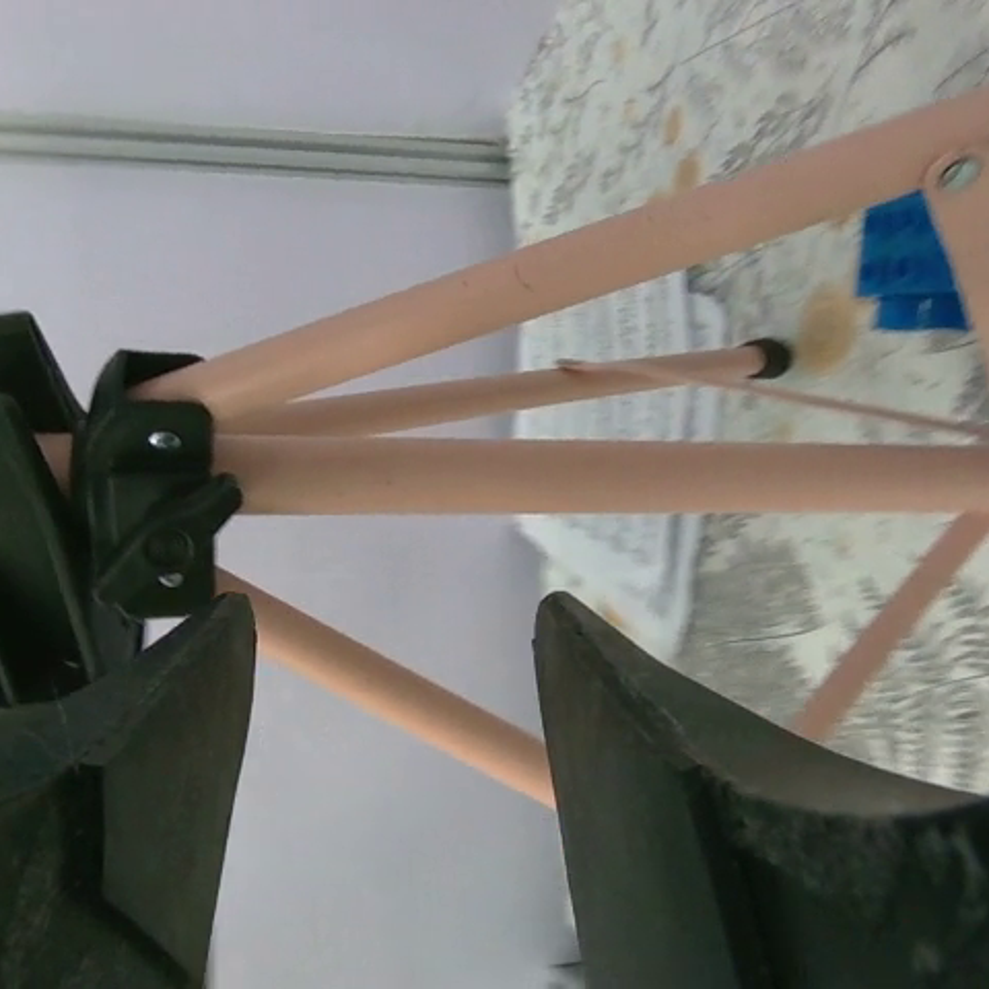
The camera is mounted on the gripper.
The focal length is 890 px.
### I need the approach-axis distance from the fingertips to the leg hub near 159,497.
Roughly 1.4 inches ahead of the tips.

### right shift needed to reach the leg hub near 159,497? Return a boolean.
false

